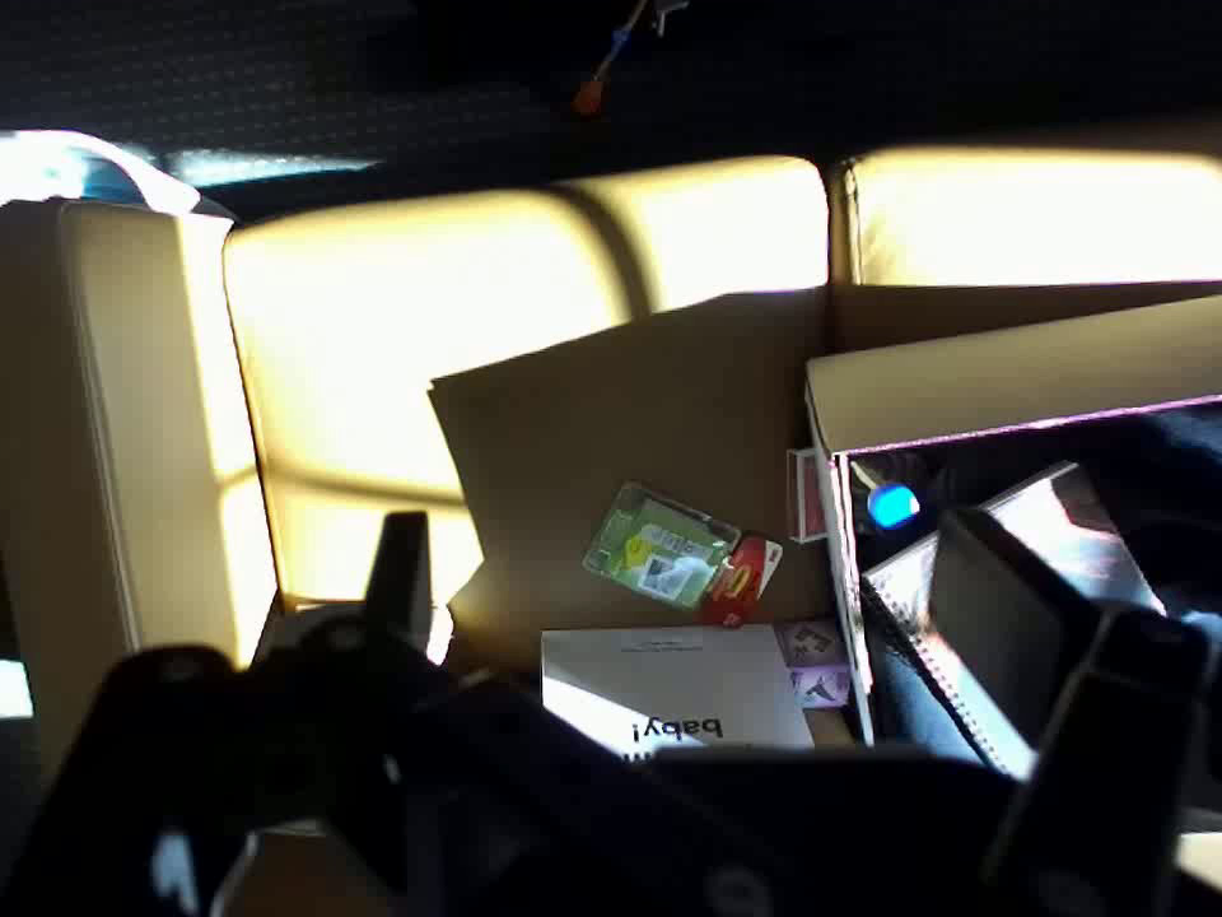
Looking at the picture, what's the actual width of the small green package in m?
The small green package is roughly 0.116 meters across.

